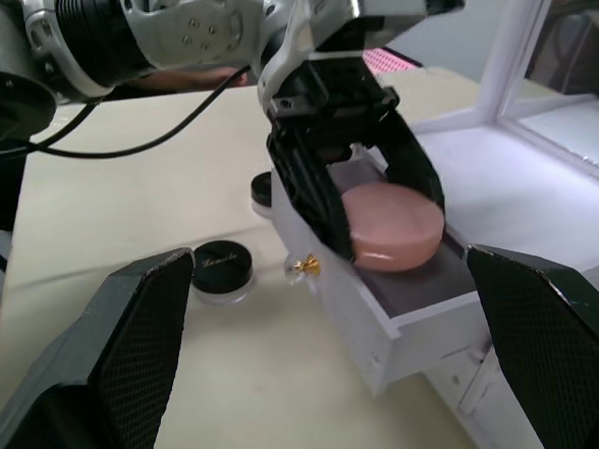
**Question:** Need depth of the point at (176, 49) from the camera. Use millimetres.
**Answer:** 228

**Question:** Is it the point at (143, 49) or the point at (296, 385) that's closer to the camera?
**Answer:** point at (143, 49)

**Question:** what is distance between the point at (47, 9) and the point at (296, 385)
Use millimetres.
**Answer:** 267

